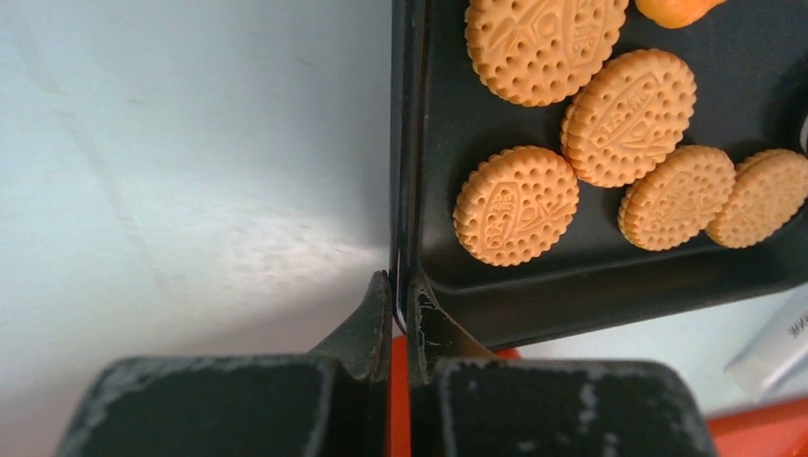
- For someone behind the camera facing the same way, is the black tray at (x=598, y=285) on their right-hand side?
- yes
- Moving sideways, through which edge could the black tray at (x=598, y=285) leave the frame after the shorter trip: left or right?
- right
